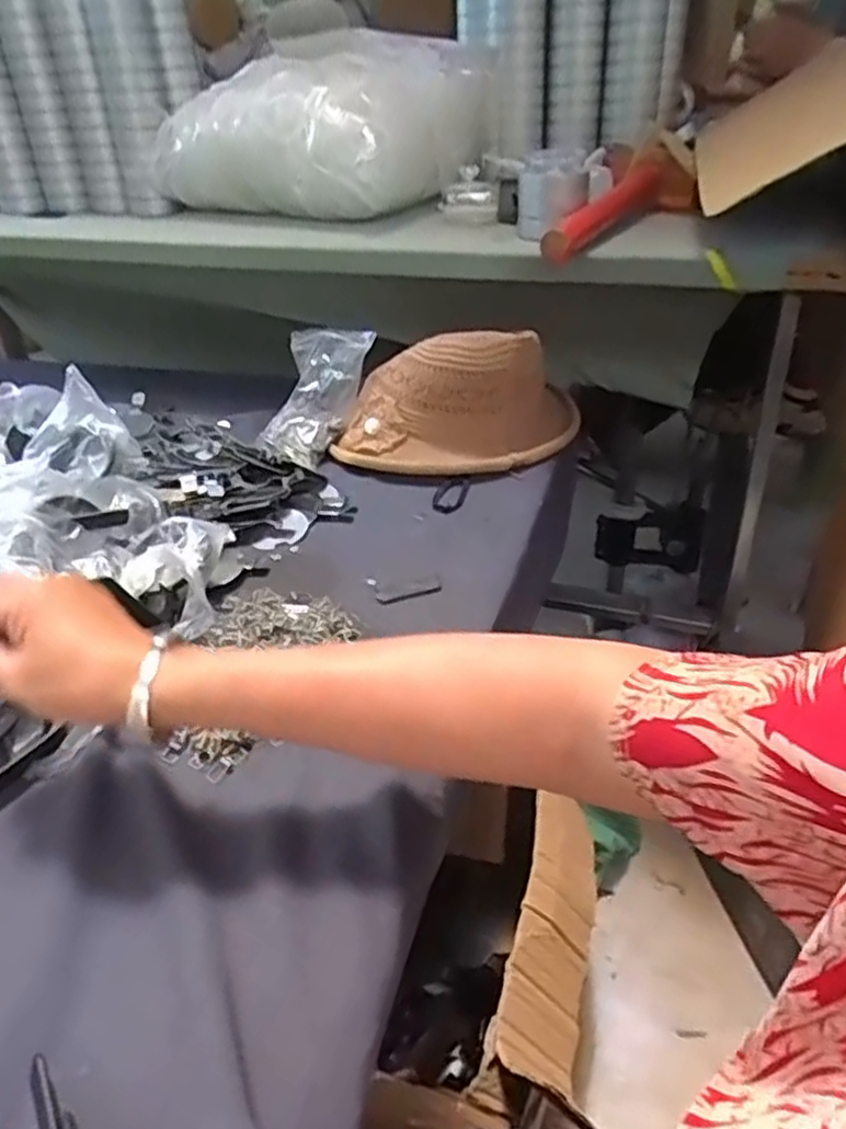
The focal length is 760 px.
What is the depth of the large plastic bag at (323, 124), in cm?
85.4
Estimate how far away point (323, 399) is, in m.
0.78
